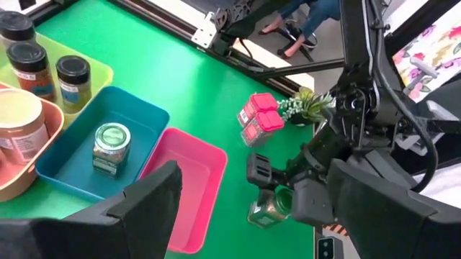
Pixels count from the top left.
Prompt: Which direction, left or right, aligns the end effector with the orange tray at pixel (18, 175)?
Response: left

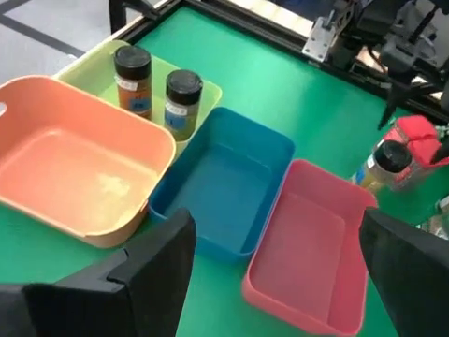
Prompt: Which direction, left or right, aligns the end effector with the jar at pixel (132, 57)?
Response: left

